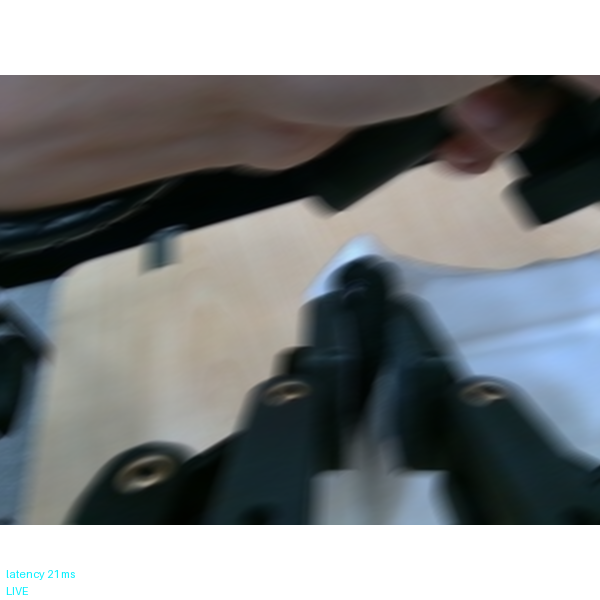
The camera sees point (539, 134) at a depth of 112 mm.
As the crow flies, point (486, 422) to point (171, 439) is 233 mm.
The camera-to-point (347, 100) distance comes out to 78 mm.
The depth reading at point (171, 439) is 256 mm.
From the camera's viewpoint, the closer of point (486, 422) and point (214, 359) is point (486, 422).
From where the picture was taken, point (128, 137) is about 96 mm away.
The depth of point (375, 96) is 77 mm.
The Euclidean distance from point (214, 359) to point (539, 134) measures 237 mm.
